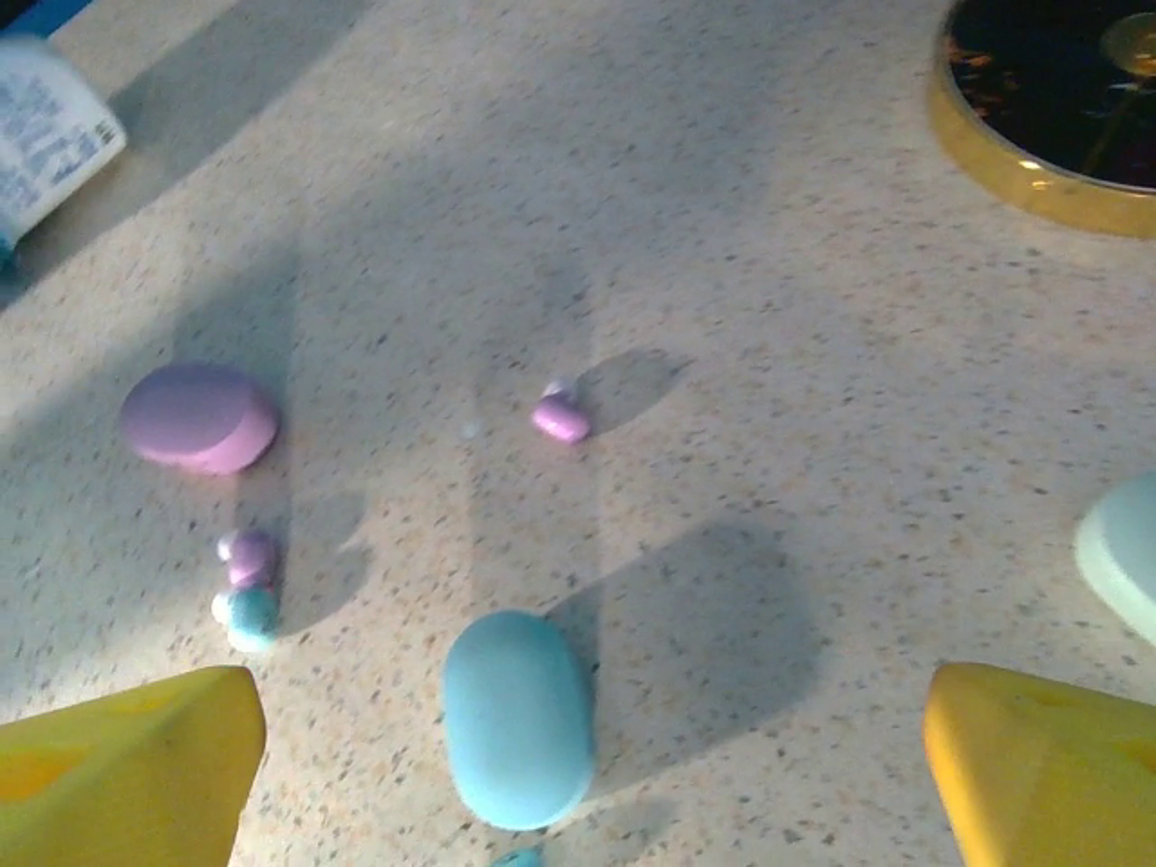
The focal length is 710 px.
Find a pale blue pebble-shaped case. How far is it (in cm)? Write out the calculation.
Pixel: (519, 717)
Opposite edges: (517, 611), (517, 829)
Span in pixels = 829 - 611 = 218 px
Actual span: about 5.8 cm
Depth = focal length * actual span / span in pixels = 710 * 5.8 / 218 = 18.9 cm
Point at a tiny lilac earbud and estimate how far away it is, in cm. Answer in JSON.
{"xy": [560, 421], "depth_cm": 25.1}
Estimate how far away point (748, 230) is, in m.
0.288
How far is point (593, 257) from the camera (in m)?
0.298
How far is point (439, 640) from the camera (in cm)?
23.7
